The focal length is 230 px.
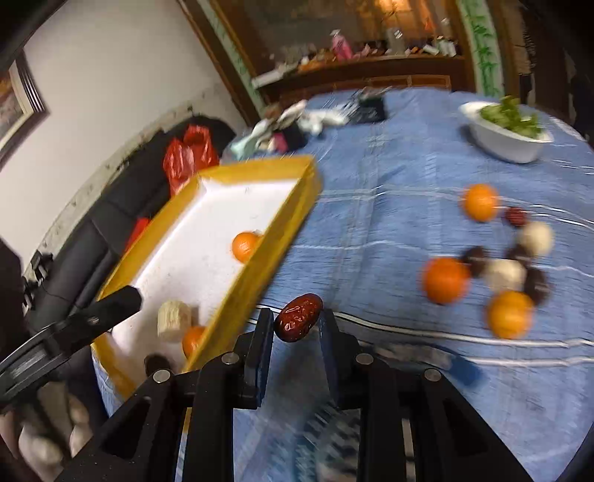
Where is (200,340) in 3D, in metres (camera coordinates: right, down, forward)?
(-0.065, 0.059, 0.143)

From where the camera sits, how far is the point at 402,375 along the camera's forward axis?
0.218 ft

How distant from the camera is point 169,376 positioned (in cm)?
6.3

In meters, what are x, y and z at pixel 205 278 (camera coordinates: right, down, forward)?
(-0.099, 0.025, 0.240)

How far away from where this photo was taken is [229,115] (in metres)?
1.51

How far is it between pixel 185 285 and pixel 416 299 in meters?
0.24

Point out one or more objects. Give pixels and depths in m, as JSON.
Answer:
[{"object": "red date", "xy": [298, 322], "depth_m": 0.110}]

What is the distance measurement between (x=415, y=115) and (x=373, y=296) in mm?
376

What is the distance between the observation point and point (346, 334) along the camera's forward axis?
93 mm

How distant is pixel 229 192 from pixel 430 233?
296 mm

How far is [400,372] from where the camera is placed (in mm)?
68

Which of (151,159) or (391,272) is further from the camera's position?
(151,159)

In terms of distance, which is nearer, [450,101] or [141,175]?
[450,101]

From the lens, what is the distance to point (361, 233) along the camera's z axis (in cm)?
20.2

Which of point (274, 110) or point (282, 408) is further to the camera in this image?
point (274, 110)

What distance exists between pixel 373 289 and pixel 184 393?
5.59 inches

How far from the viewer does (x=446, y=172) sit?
207 mm

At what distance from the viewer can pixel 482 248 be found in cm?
12.3
